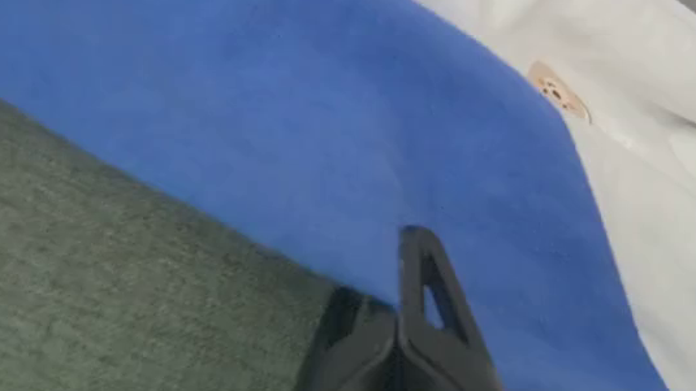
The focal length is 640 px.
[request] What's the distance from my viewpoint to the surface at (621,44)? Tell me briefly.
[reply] About 187 mm.
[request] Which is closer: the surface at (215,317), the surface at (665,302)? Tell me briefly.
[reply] The surface at (215,317) is nearer.
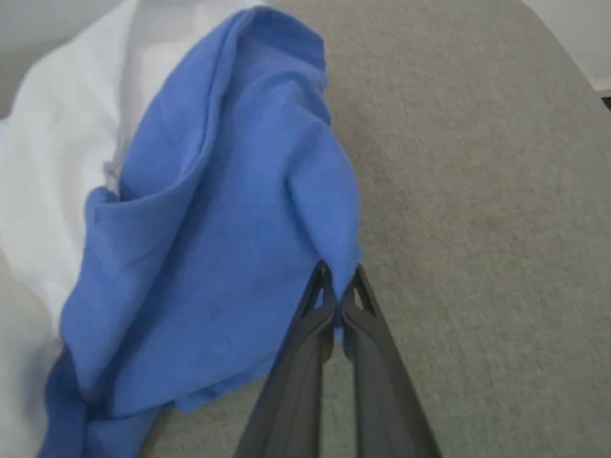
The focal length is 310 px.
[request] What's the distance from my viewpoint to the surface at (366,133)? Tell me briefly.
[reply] About 201 mm.
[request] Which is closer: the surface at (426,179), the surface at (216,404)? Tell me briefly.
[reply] The surface at (216,404) is nearer.
